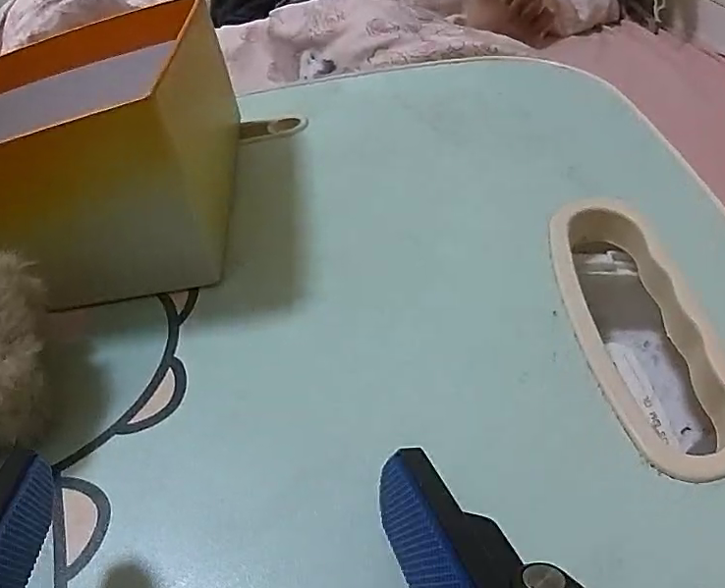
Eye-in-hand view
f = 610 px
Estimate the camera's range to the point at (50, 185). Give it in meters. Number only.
0.154
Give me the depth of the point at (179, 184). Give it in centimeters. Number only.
16.2
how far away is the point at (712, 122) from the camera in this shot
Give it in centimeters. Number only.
59.5
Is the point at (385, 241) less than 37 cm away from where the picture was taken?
Yes.
